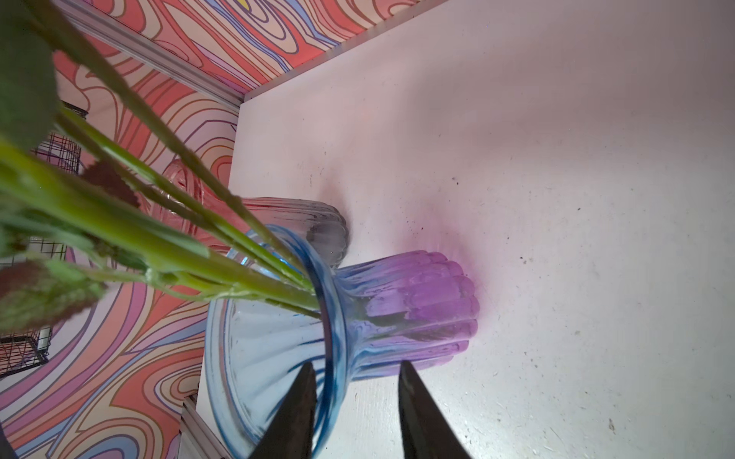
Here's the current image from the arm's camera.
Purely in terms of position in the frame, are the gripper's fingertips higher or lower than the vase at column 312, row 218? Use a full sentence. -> The gripper's fingertips are lower in the frame.
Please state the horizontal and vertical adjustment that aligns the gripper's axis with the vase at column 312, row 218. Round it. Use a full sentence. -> In the gripper's own frame, pointing the fingers straight at the vase at column 312, row 218 calls for a shift of 5 cm to the left and 5 cm down.
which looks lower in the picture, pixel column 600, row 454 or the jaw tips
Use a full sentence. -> In the picture, pixel column 600, row 454 appears lower than the jaw tips.
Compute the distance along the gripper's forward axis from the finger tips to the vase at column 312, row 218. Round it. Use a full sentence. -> Along the tool axis, the vase at column 312, row 218 sits beyond the tool tip by 24 cm.
